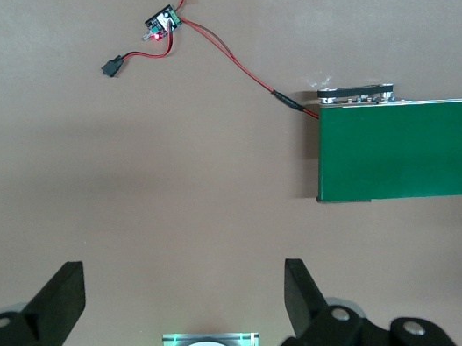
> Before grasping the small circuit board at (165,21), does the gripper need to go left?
Yep.
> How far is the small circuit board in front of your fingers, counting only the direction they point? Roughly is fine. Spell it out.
Three hundred eighty-seven millimetres.
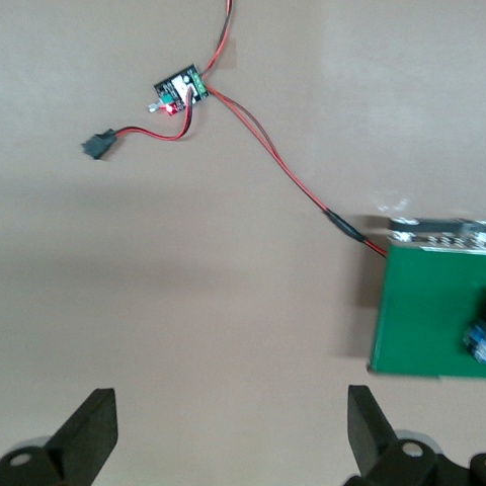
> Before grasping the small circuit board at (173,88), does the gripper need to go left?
Yep.
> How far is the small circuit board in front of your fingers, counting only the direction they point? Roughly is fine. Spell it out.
Two hundred seventy-two millimetres.
